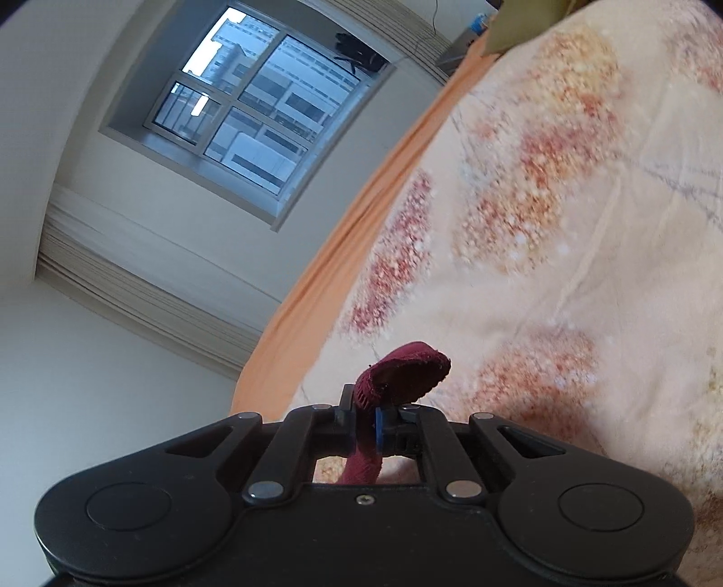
Point (353, 102) is at a depth of 214 cm.
Seen from the camera, point (160, 165) lies at a depth of 198 cm.
Point (248, 332) is more remote from the camera than point (584, 128) by 236 cm.
The scene depth at point (249, 214) is 227 cm.
The distance of point (249, 214) from point (598, 363) is about 242 cm.
